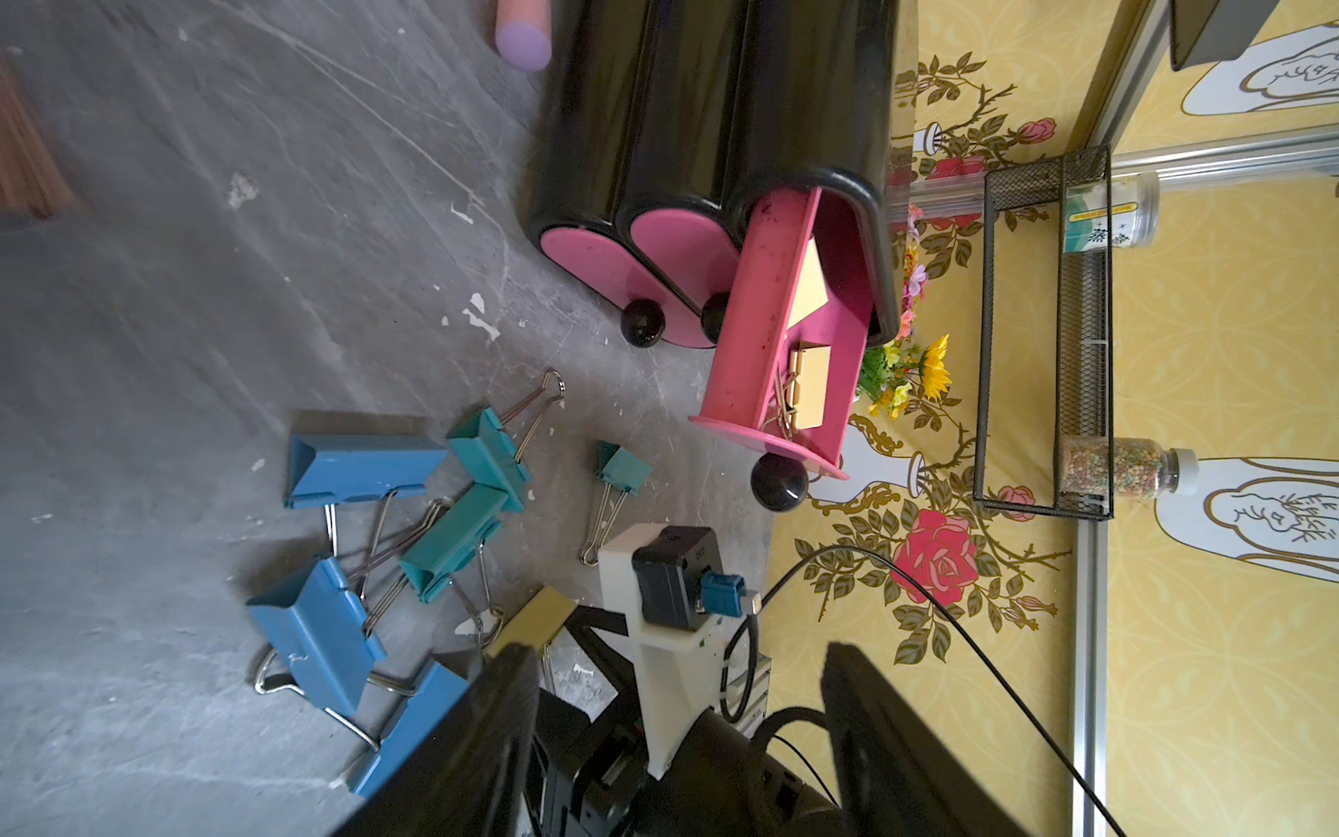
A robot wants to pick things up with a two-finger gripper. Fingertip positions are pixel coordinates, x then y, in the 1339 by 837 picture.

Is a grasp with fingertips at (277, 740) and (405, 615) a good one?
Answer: Yes

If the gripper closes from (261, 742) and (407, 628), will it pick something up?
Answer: Yes

